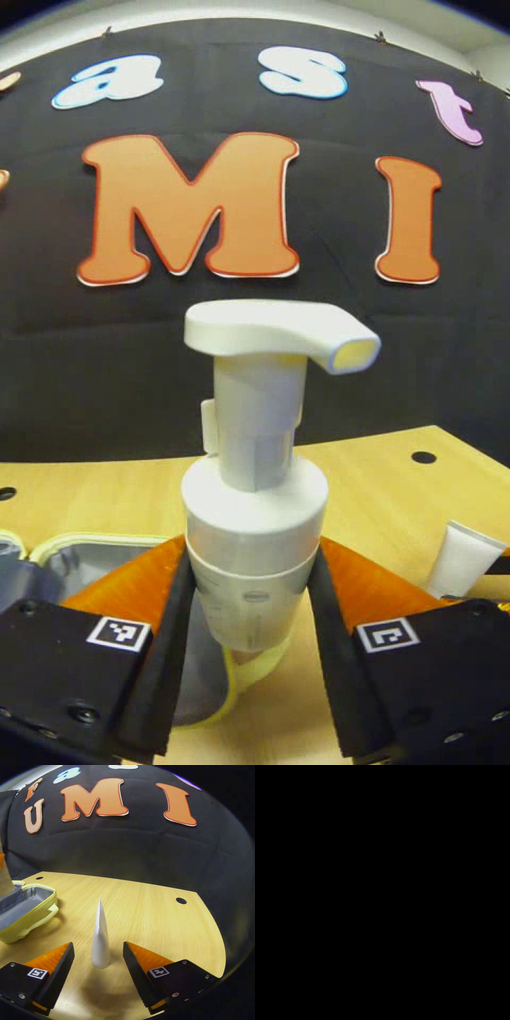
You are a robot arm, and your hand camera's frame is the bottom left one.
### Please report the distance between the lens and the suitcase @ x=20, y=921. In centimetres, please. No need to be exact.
17 centimetres

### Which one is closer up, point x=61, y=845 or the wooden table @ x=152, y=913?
the wooden table @ x=152, y=913

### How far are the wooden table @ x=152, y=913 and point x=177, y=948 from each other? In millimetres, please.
163 millimetres

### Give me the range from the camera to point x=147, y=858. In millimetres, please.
514 millimetres

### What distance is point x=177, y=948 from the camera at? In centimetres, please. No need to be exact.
25 centimetres

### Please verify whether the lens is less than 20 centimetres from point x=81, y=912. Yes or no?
no

